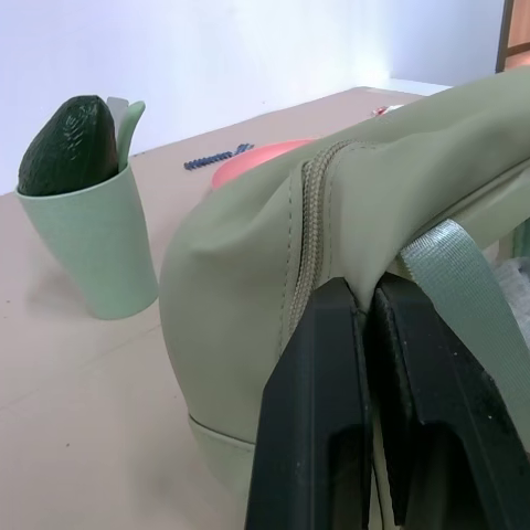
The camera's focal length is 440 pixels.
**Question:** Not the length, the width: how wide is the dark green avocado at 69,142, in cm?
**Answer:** 5.5

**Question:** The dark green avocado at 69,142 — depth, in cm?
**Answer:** 26.4

